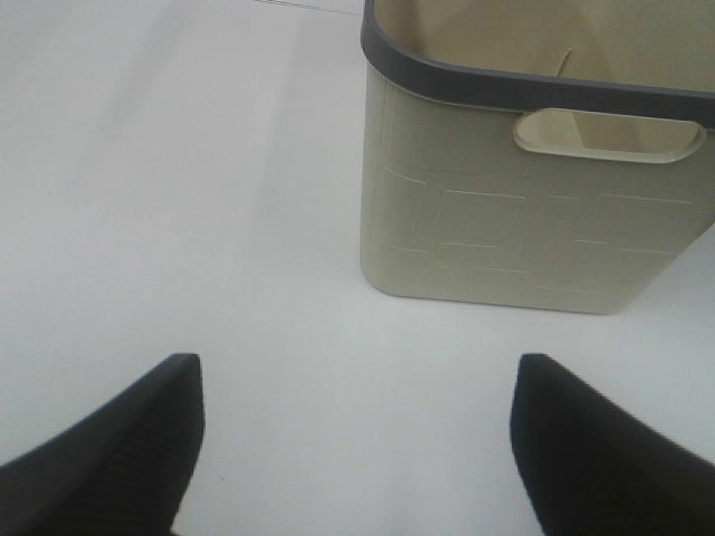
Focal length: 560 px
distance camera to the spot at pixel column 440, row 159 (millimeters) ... 292
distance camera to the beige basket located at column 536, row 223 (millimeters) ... 333
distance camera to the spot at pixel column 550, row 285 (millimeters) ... 392
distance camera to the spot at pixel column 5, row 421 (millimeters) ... 356
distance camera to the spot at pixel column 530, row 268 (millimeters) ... 375
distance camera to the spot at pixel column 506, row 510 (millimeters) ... 338
